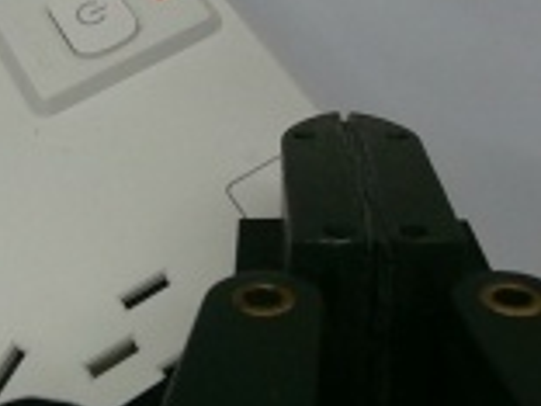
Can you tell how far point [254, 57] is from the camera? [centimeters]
It's 13.6 cm away.
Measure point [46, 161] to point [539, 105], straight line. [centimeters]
Estimated: 10.4 cm.
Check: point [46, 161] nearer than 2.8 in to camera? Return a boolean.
false
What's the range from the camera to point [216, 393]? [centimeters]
Estimated at 6.2 cm.
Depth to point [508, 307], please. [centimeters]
7.5 cm, roughly.
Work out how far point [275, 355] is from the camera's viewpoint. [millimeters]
Looks like 66 mm.
